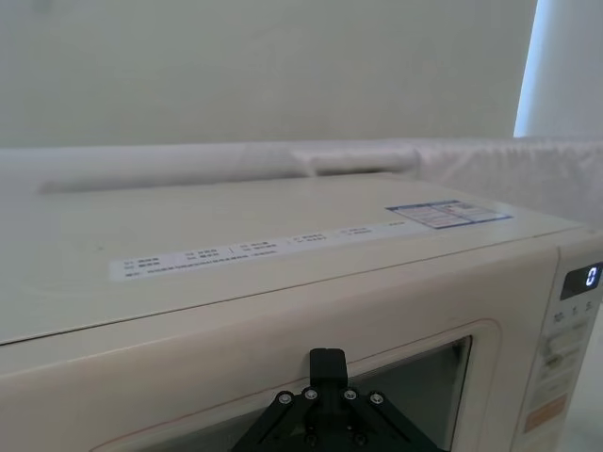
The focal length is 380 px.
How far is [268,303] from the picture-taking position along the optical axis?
17.4cm

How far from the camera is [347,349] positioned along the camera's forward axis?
0.612ft

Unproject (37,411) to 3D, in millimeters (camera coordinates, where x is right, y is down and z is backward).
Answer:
(-103, 72, -143)

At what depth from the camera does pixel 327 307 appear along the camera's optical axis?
17.6 cm

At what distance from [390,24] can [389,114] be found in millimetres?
140

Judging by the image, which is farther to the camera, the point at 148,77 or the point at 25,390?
the point at 148,77

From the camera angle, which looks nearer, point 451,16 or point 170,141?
point 170,141

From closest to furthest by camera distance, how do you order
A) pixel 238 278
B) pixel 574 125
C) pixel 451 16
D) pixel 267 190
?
pixel 238 278 < pixel 267 190 < pixel 451 16 < pixel 574 125

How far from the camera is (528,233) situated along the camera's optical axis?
0.933 feet

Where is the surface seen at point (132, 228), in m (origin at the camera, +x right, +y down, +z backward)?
(-0.125, 0.001, -0.270)

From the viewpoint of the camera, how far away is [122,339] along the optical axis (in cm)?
15.5

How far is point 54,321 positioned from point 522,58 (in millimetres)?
907

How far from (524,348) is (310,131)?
1.386ft

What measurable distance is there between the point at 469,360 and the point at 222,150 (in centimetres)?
33.7

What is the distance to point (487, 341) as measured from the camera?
0.245 meters

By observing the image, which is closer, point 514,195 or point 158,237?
point 158,237

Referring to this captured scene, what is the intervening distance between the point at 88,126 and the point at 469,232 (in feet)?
1.436

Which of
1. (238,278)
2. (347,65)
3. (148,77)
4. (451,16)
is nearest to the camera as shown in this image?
(238,278)

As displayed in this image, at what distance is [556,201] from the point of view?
0.713 meters

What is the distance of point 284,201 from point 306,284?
0.600 ft

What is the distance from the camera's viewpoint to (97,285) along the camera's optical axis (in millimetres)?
184

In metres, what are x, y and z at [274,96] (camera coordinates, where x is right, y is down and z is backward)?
(-0.044, -0.189, -0.544)

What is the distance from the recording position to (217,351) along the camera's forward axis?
163 millimetres
